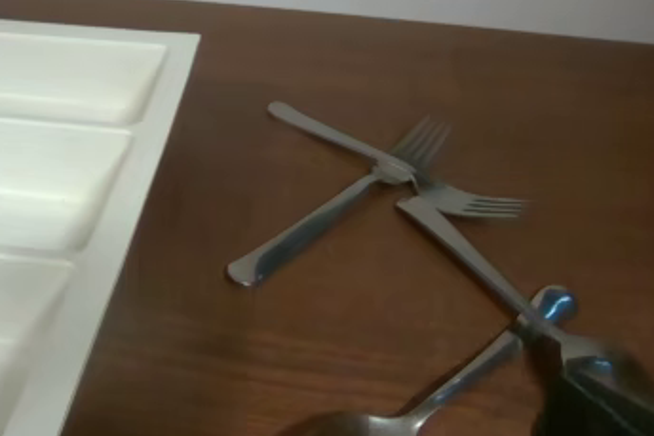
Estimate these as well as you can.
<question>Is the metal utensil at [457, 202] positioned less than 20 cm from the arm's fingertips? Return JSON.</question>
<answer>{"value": false}</answer>
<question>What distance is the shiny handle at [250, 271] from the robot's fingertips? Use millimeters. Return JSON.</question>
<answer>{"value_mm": 231}</answer>
